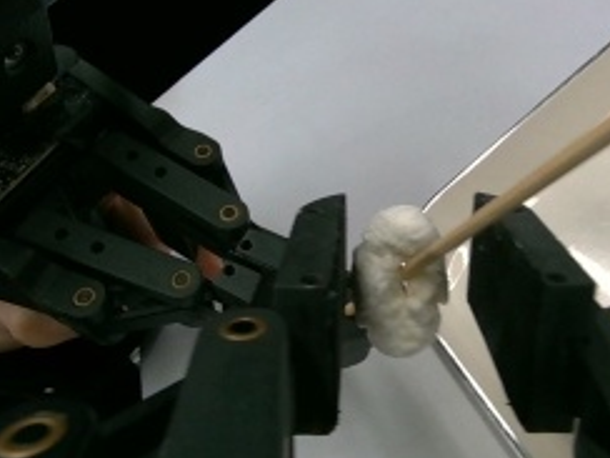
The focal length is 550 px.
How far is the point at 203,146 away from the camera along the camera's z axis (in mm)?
157

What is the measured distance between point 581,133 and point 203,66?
0.369 m

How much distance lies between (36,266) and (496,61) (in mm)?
194

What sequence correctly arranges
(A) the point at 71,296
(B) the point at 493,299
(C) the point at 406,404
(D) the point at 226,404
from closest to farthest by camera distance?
(D) the point at 226,404 → (B) the point at 493,299 → (A) the point at 71,296 → (C) the point at 406,404

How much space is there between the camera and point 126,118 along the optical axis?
15.7 cm

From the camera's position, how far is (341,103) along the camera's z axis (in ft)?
0.958

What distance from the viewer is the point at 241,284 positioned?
13.3 centimetres

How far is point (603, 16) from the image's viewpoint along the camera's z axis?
20.5cm

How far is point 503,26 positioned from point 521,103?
0.195ft

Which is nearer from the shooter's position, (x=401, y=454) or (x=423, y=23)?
(x=401, y=454)

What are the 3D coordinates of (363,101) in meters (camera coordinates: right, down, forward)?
(0.031, -0.067, 0.281)

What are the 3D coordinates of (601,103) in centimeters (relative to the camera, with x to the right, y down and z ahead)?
(10.0, -4.2, 17.2)

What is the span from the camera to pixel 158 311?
0.140 metres

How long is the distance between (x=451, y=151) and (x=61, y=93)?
14.0 centimetres

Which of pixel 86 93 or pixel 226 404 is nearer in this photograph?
pixel 226 404

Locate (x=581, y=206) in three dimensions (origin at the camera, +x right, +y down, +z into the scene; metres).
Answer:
(0.085, -0.007, 0.159)

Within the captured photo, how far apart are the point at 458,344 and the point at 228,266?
0.068m

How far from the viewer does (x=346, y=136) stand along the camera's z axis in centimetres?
27.1

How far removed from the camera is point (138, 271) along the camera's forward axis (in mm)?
137

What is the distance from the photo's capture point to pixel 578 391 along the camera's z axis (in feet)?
0.220

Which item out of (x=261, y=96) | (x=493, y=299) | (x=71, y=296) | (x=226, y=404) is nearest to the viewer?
(x=226, y=404)

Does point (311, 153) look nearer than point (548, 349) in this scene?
No

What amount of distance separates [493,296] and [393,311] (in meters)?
0.016
